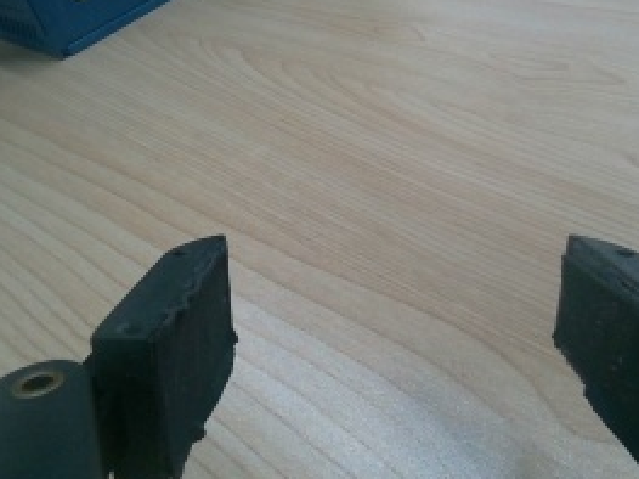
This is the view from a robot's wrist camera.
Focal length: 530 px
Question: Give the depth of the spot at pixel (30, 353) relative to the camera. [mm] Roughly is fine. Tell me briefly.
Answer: The range from the camera to the spot at pixel (30, 353) is 172 mm.

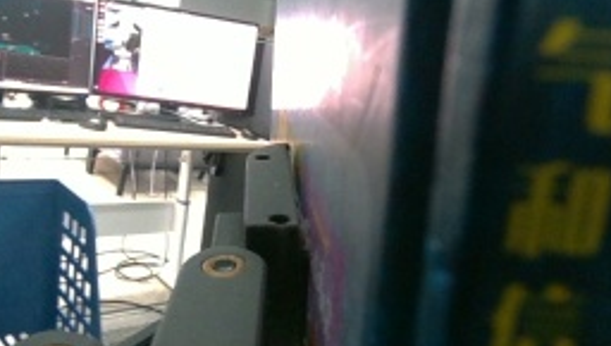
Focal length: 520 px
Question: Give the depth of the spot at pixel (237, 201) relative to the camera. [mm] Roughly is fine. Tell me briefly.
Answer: The range from the camera to the spot at pixel (237, 201) is 2190 mm.

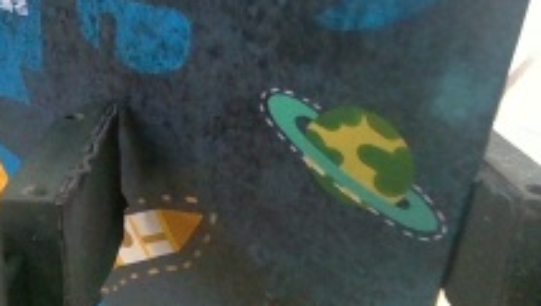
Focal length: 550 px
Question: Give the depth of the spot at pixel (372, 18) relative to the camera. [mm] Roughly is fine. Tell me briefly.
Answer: The range from the camera to the spot at pixel (372, 18) is 70 mm.

